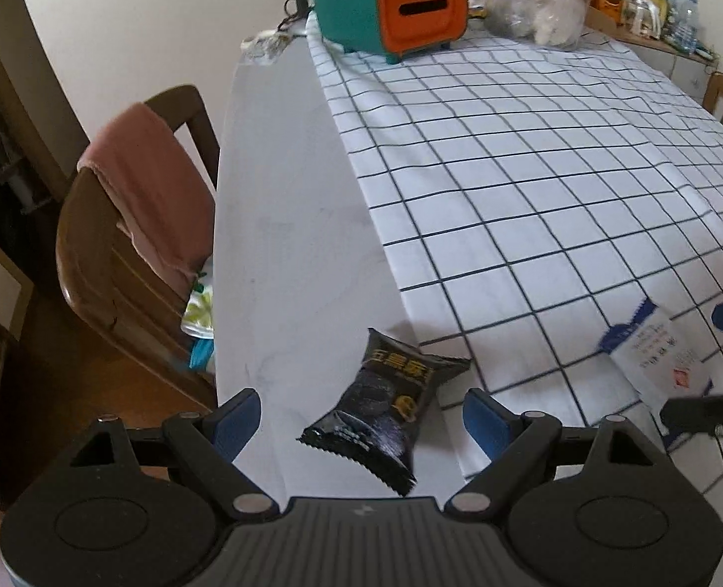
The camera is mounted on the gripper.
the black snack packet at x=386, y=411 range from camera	15.5 centimeters
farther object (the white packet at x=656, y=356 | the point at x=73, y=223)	the point at x=73, y=223
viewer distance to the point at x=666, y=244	22.9 centimeters
